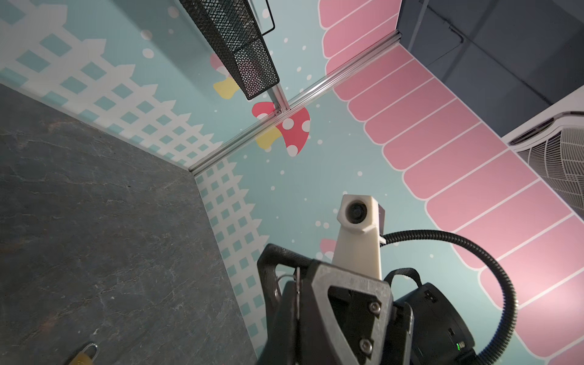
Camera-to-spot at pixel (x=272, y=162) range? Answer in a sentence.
The depth of the spot at pixel (x=272, y=162) is 77.3 cm.

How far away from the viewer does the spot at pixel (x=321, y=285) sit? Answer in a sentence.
The range from the camera to the spot at pixel (x=321, y=285) is 10.3 cm.

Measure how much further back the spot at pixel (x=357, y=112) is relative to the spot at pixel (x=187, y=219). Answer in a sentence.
From the camera, the spot at pixel (x=357, y=112) is more distant than the spot at pixel (x=187, y=219) by 14.5 cm.

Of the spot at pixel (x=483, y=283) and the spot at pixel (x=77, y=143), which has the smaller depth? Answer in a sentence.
When the spot at pixel (x=483, y=283) and the spot at pixel (x=77, y=143) are compared by distance to the camera, the closer is the spot at pixel (x=77, y=143).

